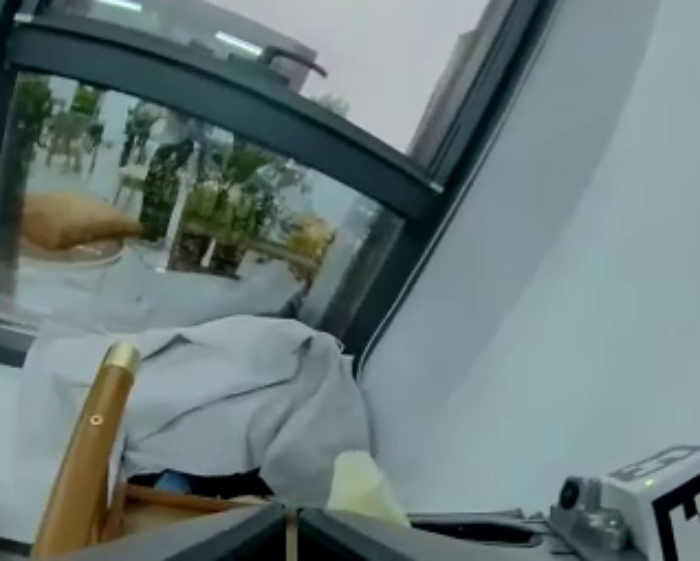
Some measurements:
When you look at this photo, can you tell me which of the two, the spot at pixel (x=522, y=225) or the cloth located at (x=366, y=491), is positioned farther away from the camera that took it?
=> The spot at pixel (x=522, y=225).
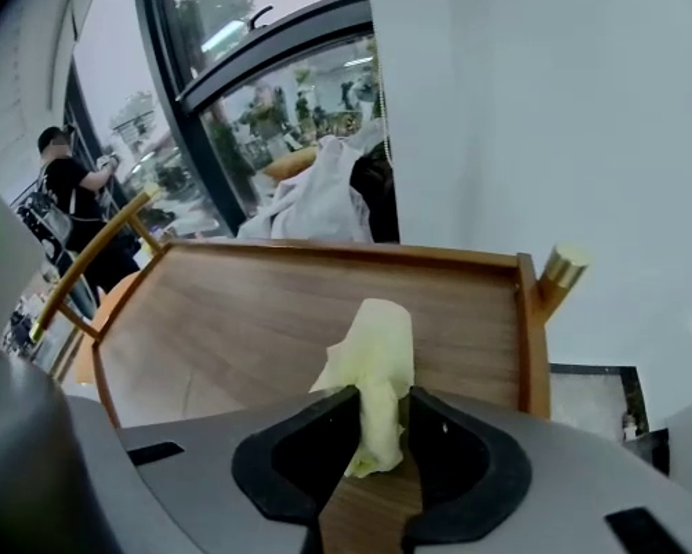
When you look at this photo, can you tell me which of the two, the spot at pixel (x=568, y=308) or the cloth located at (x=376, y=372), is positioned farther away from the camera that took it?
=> The spot at pixel (x=568, y=308).
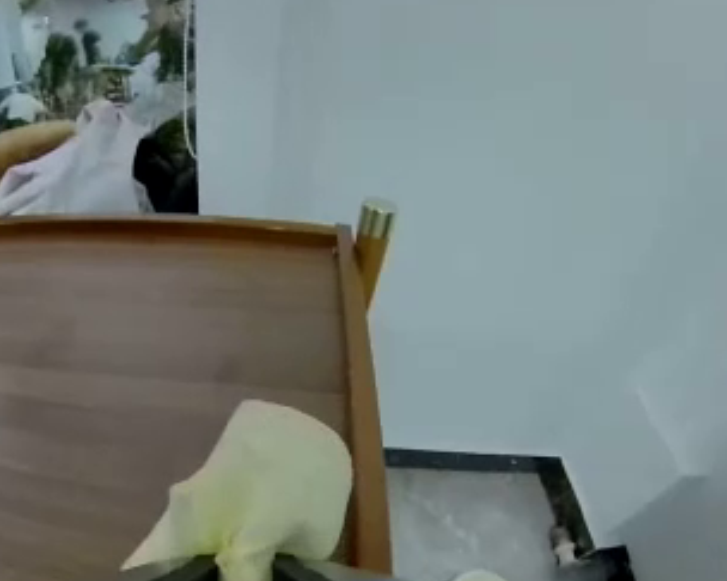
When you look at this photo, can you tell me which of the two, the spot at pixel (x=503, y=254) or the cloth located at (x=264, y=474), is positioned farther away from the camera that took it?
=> The spot at pixel (x=503, y=254).
